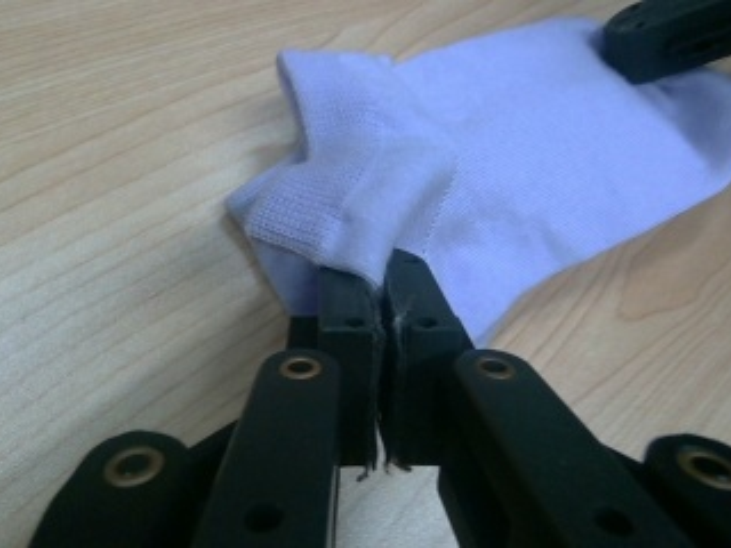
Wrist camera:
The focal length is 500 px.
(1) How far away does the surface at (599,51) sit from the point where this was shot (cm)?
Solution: I'd say 19.4cm.
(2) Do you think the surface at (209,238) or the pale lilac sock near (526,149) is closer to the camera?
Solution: Closer: the surface at (209,238)
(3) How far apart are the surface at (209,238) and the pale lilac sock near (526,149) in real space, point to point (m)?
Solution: About 0.098m apart.
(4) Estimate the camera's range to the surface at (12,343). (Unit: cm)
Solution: Estimated at 9.9cm.
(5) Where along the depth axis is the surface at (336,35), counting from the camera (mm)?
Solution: Depth: 169mm.
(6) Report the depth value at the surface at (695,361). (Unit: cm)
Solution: It's 15.7cm away.
